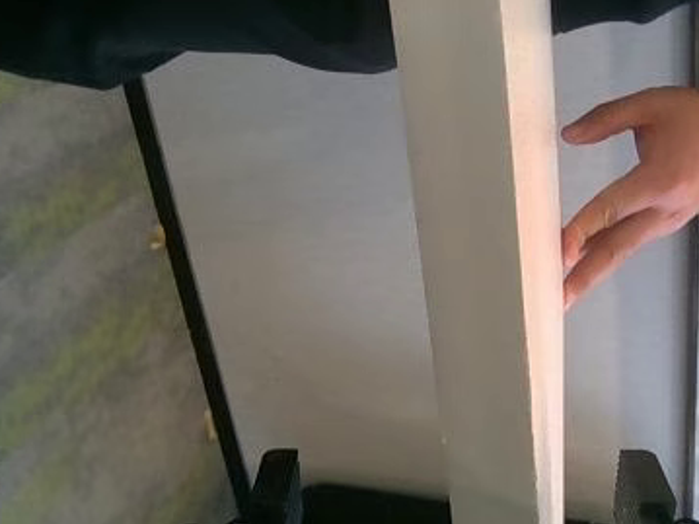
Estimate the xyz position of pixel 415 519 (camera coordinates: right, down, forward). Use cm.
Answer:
(13.1, 50.5, 149.7)

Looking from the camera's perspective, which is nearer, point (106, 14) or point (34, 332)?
point (106, 14)

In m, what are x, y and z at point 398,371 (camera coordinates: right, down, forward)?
(0.092, 0.203, 1.427)

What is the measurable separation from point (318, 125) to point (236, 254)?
290 millimetres

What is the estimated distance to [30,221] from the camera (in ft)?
3.564

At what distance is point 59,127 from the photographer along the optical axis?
3.758 feet

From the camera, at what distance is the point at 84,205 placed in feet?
3.916

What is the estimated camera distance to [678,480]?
1.442 m

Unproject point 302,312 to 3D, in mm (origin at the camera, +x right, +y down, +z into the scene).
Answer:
(-84, 93, 1423)

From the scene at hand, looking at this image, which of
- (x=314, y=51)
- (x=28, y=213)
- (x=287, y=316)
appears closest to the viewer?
(x=314, y=51)

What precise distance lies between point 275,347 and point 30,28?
895mm

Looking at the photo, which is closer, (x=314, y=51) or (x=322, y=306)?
(x=314, y=51)

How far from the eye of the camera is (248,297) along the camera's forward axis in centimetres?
143.6

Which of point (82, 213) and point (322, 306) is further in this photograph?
point (322, 306)

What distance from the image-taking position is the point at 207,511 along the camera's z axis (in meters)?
1.542

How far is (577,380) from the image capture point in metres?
1.406

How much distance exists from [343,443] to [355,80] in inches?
28.07

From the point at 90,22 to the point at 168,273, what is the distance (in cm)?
81.1

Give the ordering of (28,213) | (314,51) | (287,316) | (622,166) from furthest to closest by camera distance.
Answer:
(287,316) > (622,166) > (28,213) > (314,51)

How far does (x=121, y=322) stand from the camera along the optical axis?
1.281m

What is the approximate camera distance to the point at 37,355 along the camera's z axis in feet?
3.588

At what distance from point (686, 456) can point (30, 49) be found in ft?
4.276

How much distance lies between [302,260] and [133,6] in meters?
0.787
